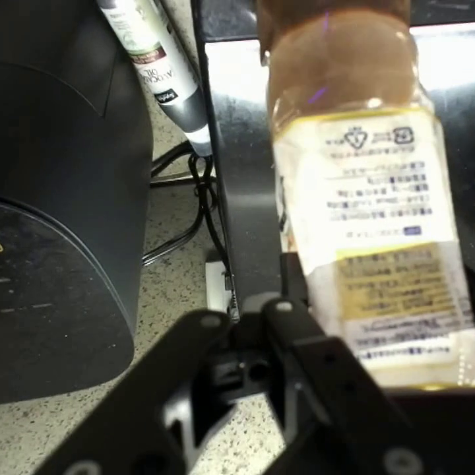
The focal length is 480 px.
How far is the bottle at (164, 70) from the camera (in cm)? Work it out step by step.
Real size ≈ 5.2 cm
Endpoints: (144, 83), (186, 58)
Apparent size = √((186 - 144)² + (83 - 58)²) = 49 px
Distance = focal length · real size / apparent size = 480 · 5.2 / 49 = 50.9 cm
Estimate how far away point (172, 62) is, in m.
0.508
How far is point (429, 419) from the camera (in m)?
0.089
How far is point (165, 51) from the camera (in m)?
0.498
